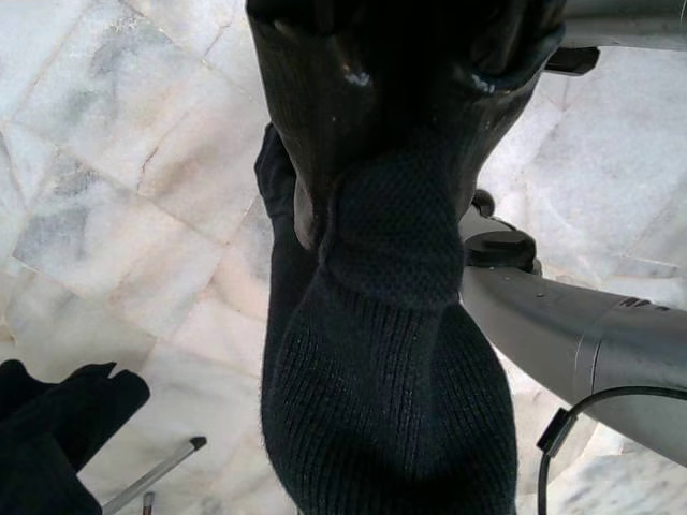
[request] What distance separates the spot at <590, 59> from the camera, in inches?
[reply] ~13.7 in
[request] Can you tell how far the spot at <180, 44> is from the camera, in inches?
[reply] ~27.3 in
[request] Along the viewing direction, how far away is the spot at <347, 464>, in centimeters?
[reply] ~6.4 cm
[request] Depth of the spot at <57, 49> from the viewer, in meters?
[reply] ~0.695 m
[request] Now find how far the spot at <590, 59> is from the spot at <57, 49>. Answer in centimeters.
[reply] ~77.5 cm
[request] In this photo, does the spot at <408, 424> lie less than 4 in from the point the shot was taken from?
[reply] yes
